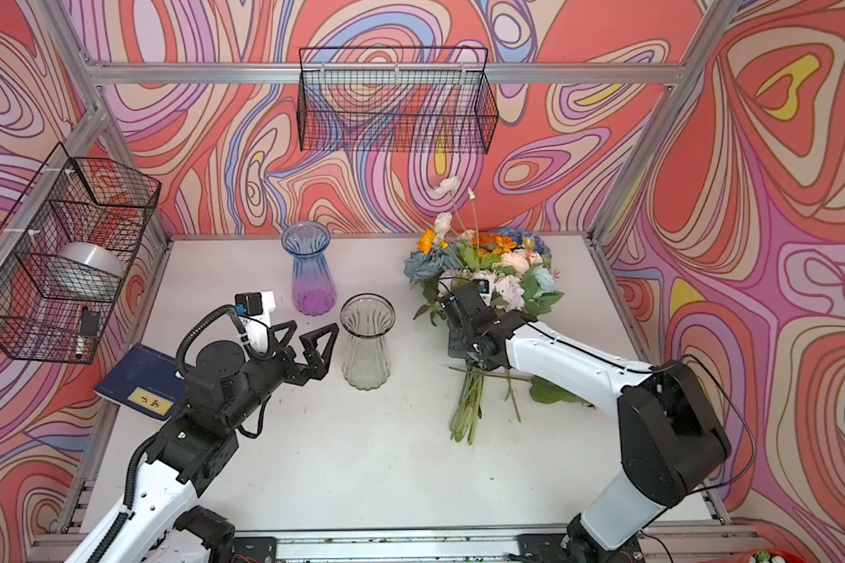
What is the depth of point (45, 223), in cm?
76.1
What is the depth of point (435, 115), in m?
1.036
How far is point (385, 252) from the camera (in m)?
1.259
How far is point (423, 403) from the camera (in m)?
0.925
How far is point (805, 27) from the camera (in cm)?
69.7
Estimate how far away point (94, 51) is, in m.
0.896
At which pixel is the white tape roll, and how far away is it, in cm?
(90, 270), 71.2 cm
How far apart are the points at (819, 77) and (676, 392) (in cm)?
55.7
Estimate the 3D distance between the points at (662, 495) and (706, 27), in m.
0.876
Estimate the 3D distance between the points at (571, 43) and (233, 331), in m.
0.865
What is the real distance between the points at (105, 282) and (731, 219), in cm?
109.4
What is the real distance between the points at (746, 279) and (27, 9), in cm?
132.9
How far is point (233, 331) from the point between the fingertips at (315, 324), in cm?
15.0
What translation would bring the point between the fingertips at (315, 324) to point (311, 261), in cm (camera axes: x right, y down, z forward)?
-2.8, -11.0, 20.7
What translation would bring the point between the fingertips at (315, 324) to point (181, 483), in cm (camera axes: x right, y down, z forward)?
-12.5, 15.2, -22.3
